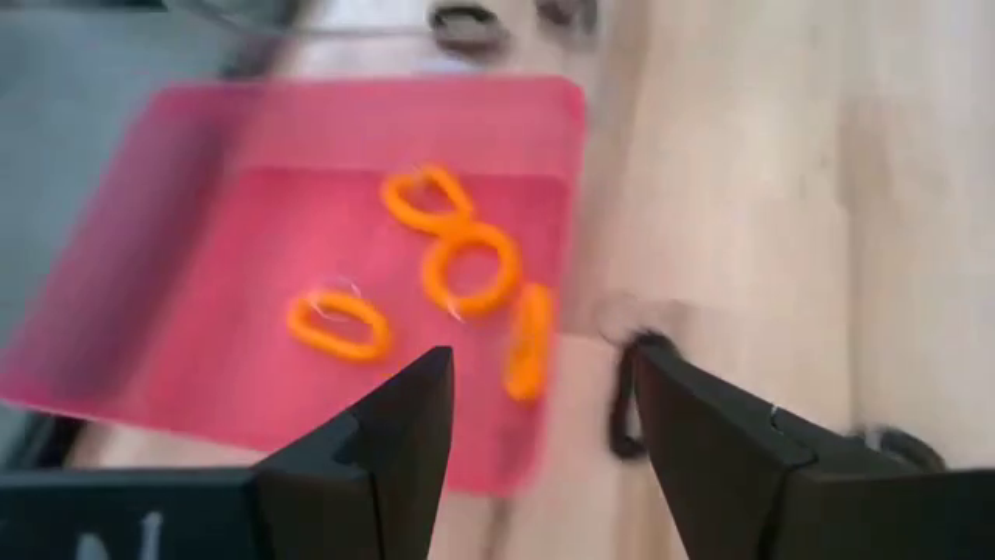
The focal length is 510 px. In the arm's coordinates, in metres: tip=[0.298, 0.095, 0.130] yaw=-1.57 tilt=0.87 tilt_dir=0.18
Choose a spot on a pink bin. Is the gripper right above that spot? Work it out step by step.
Pink bin: pixel (237, 217)
Going straight down, the gripper lands at: (586, 467)
Error right in the image ~ -0.208 m
Error up in the image ~ 0.156 m
Image right, in the arm's axes = (cos(yaw), sin(yaw)) = (cos(-1.57), sin(-1.57)) = (0.001, -1.000)
Image up, in the arm's axes = (-sin(yaw), cos(yaw)) = (1.000, 0.001)
Move = error right * image right + error up * image up = -0.208 * (0.001, -1.000) + 0.156 * (1.000, 0.001) = (0.156, 0.208) m
Target = tip + move = (0.298, 0.095) + (0.156, 0.208) = (0.454, 0.303) m
Length of the move = sqrt(0.156**2 + 0.208**2) = 0.260 m
Lined up (within 0.02 m)? 0.260 >= 0.02, so no
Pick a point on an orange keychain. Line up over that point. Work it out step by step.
Orange keychain: pixel (339, 302)
Going straight down, the gripper lands at: (586, 467)
Error right in the image ~ -0.124 m
Error up in the image ~ 0.086 m
Image right, in the arm's axes = (cos(yaw), sin(yaw)) = (cos(-1.57), sin(-1.57)) = (0.001, -1.000)
Image up, in the arm's axes = (-sin(yaw), cos(yaw)) = (1.000, 0.001)
Move = error right * image right + error up * image up = -0.124 * (0.001, -1.000) + 0.086 * (1.000, 0.001) = (0.086, 0.124) m
Target = tip + move = (0.298, 0.095) + (0.086, 0.124) = (0.384, 0.219) m
Length of the move = sqrt(0.086**2 + 0.124**2) = 0.151 m
Already lined up (within 0.02 m)? 0.151 >= 0.02, so no
